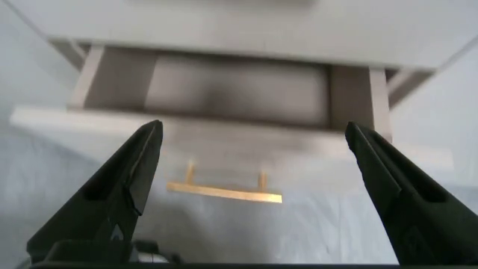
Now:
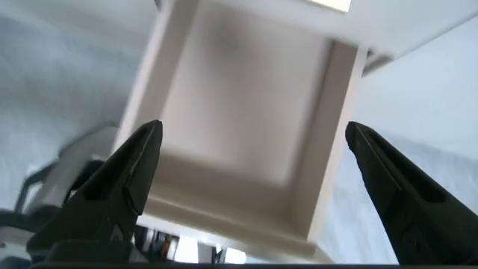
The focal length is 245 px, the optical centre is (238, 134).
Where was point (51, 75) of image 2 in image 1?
[13, 186]
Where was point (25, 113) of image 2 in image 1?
out of view
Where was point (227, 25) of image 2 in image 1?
[192, 91]
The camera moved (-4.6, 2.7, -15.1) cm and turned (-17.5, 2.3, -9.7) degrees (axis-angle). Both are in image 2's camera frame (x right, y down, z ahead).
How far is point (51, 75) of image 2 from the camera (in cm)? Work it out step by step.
Same point in image 1: (13, 186)
Lens distortion: small
Corrected for the turn = (13, 186) rotated by (17.5, -2.3, 9.7) degrees = (-7, 70)
Shift in x = -7 - 51 = -58 px
Pixels from centre = -7 - 238 = -245 px
Depth = (focal length * move right - pixels from centre * move ahead) / shift = (245 * (-4.6) - (-245) * (-15.1)) / (-58) = (-1127 - 3699.5) / (-58) = -4826.5 / (-58) = 83.2 cm
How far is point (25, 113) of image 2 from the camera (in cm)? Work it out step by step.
Same point in image 1: out of view, so can't triangulate
Estimated depth: about 84.3 cm
